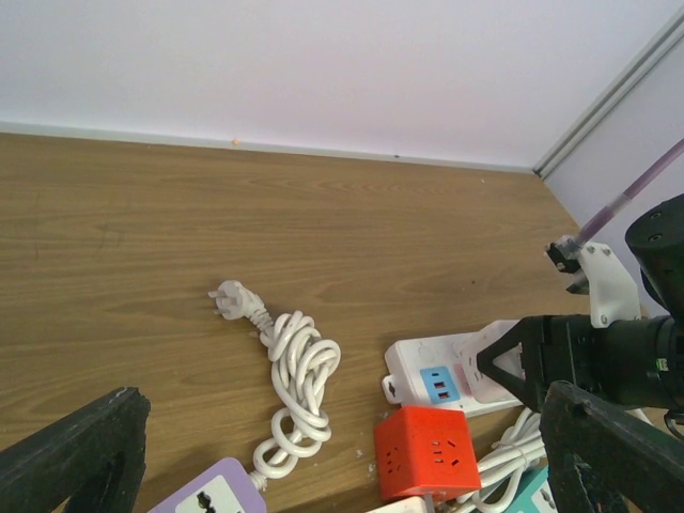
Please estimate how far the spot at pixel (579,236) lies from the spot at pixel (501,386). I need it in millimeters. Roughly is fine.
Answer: 135
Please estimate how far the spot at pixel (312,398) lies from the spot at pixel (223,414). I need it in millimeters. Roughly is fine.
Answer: 72
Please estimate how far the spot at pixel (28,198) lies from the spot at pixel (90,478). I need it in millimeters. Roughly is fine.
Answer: 400
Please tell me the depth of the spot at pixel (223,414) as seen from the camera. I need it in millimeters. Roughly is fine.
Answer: 331
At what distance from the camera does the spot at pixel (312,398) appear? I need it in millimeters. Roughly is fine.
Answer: 328
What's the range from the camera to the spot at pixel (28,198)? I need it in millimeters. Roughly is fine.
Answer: 380
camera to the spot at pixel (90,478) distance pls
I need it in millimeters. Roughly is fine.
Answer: 76
